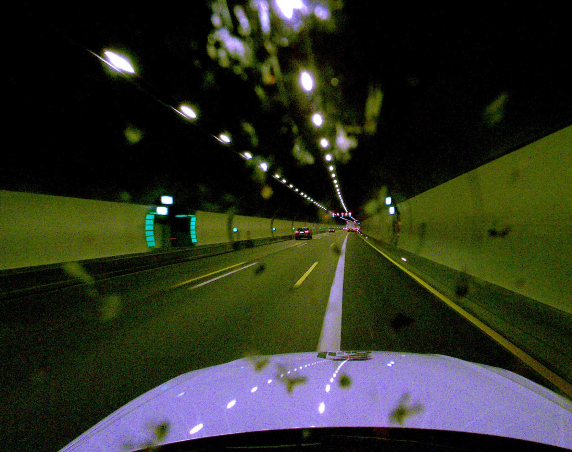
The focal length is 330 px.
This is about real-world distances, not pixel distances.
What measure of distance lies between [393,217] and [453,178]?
1524 cm

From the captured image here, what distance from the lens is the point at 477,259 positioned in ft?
27.6

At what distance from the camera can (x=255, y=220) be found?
47668 millimetres

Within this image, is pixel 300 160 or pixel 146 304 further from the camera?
pixel 300 160

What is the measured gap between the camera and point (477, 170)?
8.35 metres

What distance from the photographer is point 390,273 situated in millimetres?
10617

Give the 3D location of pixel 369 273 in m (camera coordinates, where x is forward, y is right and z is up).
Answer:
(10.46, 2.74, -1.53)

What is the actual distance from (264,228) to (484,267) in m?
45.5

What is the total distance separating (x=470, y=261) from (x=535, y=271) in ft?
10.8

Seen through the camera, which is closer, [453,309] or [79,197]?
[453,309]

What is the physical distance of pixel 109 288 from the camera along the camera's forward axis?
327 inches

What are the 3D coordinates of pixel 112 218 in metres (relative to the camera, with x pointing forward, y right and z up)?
(20.42, -9.37, 0.40)

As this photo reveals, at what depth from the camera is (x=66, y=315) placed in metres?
5.84

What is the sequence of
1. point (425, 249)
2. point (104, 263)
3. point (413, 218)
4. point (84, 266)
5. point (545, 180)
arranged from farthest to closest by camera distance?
point (413, 218) > point (425, 249) > point (104, 263) > point (84, 266) > point (545, 180)

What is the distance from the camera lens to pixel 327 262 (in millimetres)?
14049

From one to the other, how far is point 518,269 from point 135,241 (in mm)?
21008

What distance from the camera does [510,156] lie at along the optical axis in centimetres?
653

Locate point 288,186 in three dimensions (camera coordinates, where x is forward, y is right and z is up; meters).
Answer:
(47.37, 0.77, 5.53)

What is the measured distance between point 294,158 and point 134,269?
75.1 feet

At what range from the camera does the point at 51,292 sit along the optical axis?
309 inches

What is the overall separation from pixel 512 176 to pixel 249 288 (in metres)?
6.55

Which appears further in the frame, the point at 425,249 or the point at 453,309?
the point at 425,249

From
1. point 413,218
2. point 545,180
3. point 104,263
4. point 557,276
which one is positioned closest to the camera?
point 557,276
